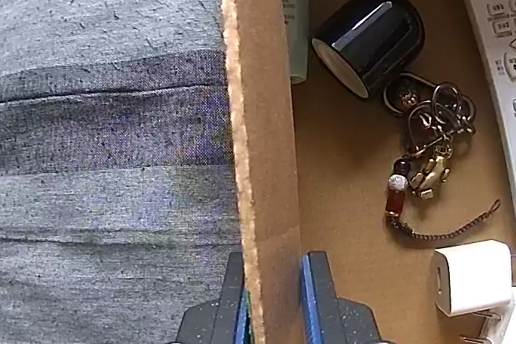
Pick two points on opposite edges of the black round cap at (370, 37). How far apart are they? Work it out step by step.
True size ≈ 3.7 cm
Opposite edges: (341, 5), (402, 71)
Size in the image = √((402 − 341)² + (71 − 5)²) = 90 px
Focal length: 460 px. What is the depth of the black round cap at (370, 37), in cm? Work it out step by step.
Distance from the camera = focal length × true size / size in the image = 460 × 3.7 / 90 = 18.9 cm
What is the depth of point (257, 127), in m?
0.10
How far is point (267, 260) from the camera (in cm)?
10.0
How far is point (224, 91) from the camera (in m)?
0.20
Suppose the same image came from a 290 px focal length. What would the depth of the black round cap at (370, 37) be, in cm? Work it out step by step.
Distance from the camera = focal length × true size / size in the image = 290 × 3.7 / 90 = 11.9 cm
